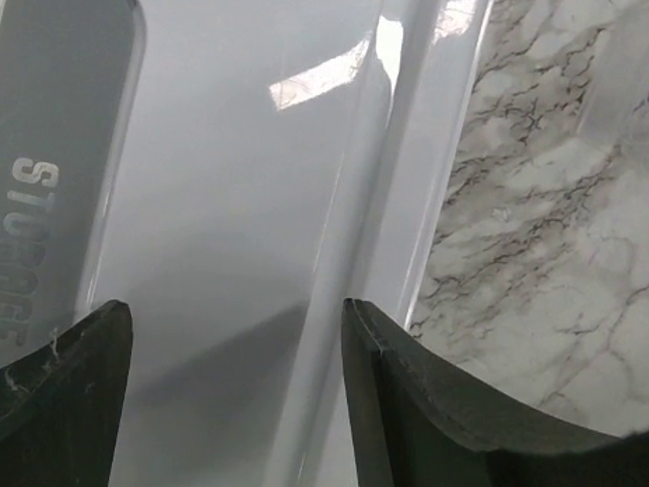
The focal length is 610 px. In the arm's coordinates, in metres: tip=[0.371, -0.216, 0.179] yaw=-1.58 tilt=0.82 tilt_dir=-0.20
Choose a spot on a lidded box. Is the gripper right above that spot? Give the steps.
Lidded box: pixel (228, 104)
Going straight down, the gripper lands at: (234, 307)
Gap right in the image ≈ -0.001 m
Gap up in the image ≈ 0.051 m
Image right, in the arm's axes = (cos(yaw), sin(yaw)) = (cos(-1.58), sin(-1.58)) = (-0.009, -1.000)
Image up, in the arm's axes = (-sin(yaw), cos(yaw)) = (1.000, -0.009)
Move = gap right × image right + gap up × image up = -0.001 × (-0.009, -1.000) + 0.051 × (1.000, -0.009) = (0.051, 0.001) m
Target = tip + move = (0.371, -0.216) + (0.051, 0.001) = (0.422, -0.215) m
Length of the move = √(0.051² + 0.001²) = 0.051 m
Lined up (within 0.02 m)? 0.051 ≥ 0.02, so no
